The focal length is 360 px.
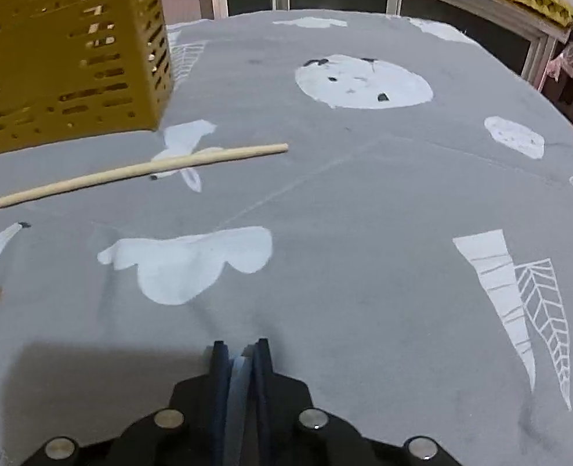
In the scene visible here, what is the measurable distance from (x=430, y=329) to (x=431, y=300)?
0.014 m

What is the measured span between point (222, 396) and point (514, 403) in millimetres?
117

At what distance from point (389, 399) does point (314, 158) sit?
13.0 cm

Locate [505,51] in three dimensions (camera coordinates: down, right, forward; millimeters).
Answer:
(-559, 690, 843)

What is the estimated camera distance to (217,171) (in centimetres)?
18.7

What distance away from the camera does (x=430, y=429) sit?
0.108 m

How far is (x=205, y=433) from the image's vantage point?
65mm

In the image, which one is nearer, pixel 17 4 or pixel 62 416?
pixel 62 416

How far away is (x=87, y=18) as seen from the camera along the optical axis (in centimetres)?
15.2

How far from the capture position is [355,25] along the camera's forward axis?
0.348 meters

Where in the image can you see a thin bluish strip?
(231, 432)

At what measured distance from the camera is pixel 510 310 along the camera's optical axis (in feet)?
0.455

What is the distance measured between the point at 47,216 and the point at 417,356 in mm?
193

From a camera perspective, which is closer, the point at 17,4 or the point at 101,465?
the point at 101,465

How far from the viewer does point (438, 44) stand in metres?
0.345

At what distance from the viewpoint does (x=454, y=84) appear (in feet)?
0.920

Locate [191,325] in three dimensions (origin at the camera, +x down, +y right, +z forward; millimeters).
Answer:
(36, -36, 131)

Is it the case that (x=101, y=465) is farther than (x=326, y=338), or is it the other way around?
(x=326, y=338)
